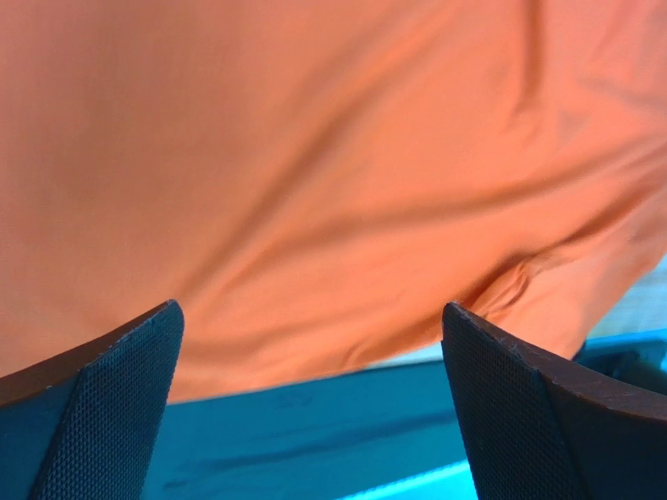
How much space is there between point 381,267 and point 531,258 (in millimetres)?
146

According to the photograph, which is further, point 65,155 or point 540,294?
point 540,294

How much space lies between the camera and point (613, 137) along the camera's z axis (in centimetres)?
35.2

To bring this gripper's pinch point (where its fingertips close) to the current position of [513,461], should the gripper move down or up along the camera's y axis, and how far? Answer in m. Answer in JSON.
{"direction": "down", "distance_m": 0.024}

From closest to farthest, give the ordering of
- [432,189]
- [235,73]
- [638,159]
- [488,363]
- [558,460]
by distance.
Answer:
[558,460]
[488,363]
[235,73]
[432,189]
[638,159]

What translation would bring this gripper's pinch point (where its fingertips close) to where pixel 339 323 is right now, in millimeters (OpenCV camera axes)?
(11, 26, 136)

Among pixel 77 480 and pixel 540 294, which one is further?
pixel 540 294

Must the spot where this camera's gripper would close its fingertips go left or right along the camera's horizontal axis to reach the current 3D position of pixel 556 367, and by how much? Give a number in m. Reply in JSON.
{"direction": "right", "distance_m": 0.052}

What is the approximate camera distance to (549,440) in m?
0.082

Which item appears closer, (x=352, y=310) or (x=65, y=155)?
(x=65, y=155)

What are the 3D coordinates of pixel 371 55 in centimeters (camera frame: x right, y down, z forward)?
(1.8, -9.7, 22.6)

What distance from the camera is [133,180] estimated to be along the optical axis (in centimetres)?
19.2

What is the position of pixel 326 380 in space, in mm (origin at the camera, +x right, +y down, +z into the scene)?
(-5, 86, 295)

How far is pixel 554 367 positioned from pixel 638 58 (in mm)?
334

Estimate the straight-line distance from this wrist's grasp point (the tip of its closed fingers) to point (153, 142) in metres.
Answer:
0.105

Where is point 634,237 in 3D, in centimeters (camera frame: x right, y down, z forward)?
(27.7, -1.2, 42.5)

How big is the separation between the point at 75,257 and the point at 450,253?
8.89 inches

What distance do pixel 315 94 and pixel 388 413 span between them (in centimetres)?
23.7

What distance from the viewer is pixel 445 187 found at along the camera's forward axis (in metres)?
0.284

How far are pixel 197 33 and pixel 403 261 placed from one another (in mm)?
176

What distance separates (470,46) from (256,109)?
0.130m

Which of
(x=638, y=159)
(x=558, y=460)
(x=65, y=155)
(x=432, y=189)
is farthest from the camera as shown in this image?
(x=638, y=159)

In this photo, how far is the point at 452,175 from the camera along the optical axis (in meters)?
0.284

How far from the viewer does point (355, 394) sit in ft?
1.028

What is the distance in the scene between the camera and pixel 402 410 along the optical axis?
13.62 inches

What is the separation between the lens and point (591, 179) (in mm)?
358

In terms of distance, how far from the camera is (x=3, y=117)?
16.1cm
